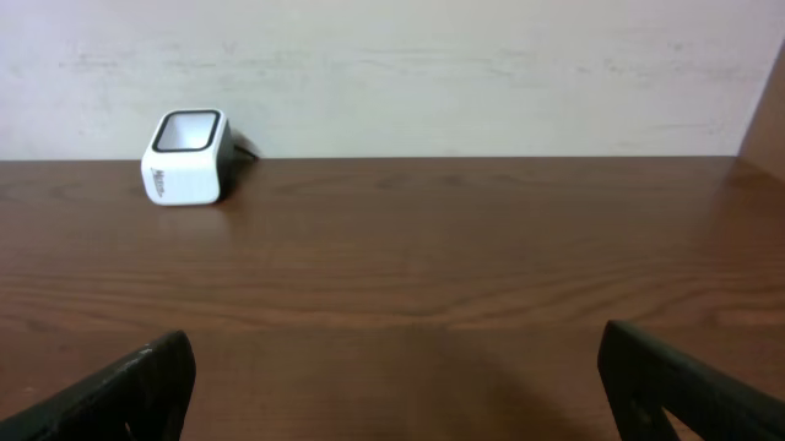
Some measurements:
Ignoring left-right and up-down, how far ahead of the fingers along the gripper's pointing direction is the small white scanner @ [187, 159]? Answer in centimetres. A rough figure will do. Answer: About 37 cm along the axis.
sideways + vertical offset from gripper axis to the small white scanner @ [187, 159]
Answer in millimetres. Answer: The in-plane displacement from the gripper axis to the small white scanner @ [187, 159] amounts to 237 mm left and 57 mm down.
